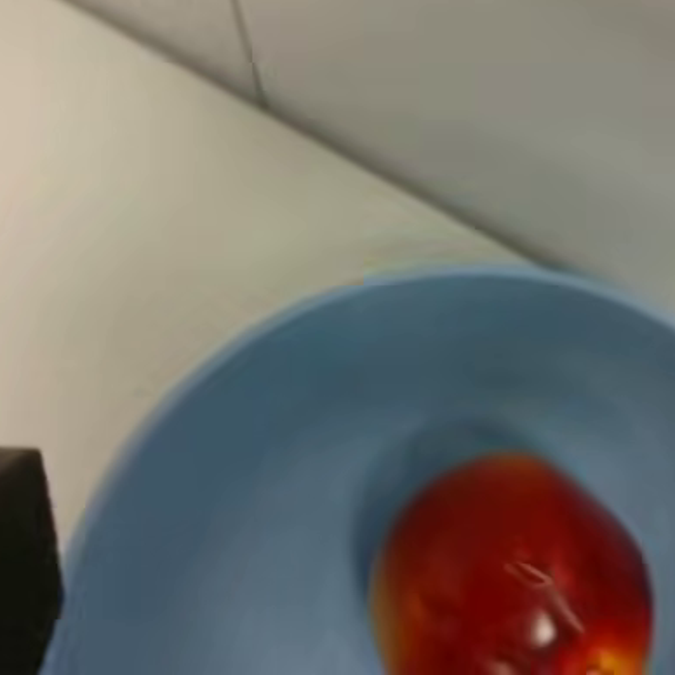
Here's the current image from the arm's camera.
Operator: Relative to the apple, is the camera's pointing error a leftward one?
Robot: Yes.
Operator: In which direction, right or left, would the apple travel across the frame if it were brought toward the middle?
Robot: Left.
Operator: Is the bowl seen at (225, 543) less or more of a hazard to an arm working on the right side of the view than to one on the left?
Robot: Less.
